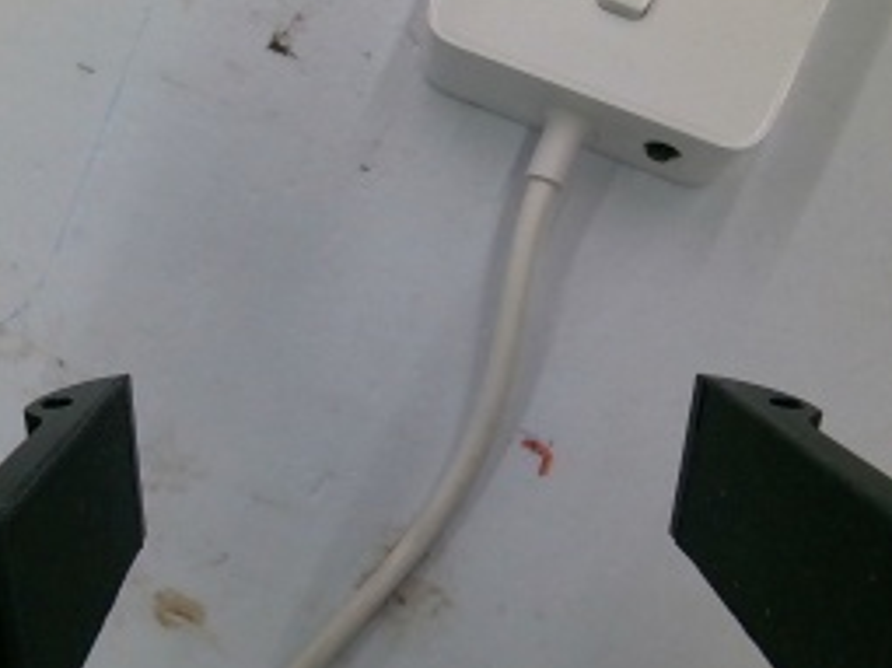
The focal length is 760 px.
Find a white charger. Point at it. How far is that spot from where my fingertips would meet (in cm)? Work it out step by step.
Where the fingertips would meet: at (407, 463), depth ≈ 11.4 cm
White charger: at (669, 68), depth ≈ 17.6 cm
Ahead = object depth - fingertip depth = 17.6 - 11.4 = 6.2 cm
Right of the fingertips ≈ 6.6 cm
Down from the fingertips ≈ -8.8 cm
Total distance = √(ahead² + right² + down²) = √(6.2² + 6.6² + (-8.8)²) = 12.6 cm
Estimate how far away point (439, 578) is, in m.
0.213
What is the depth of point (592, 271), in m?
0.206
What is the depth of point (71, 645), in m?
0.085
